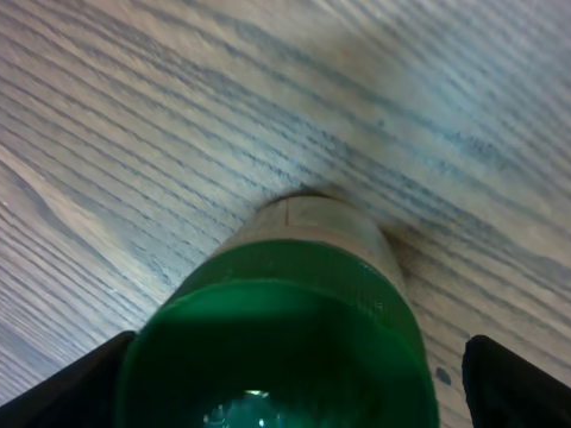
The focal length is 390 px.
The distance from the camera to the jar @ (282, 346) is 7.0cm.
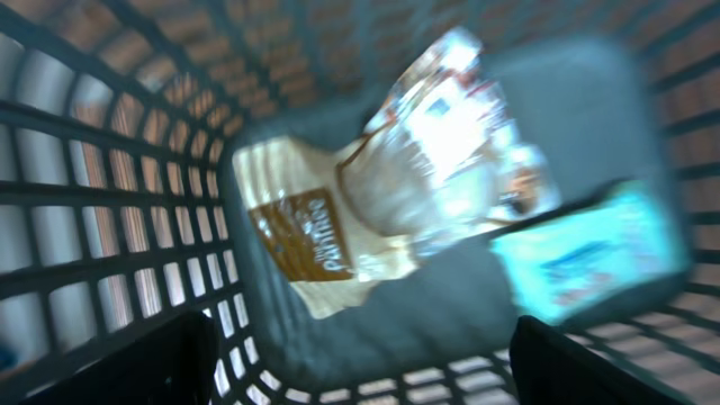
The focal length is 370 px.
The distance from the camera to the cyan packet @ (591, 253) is 27.6cm.
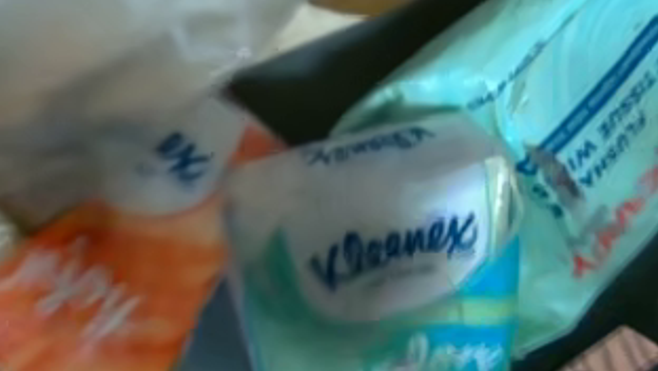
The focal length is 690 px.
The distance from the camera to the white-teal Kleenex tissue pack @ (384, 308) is 12.4cm.
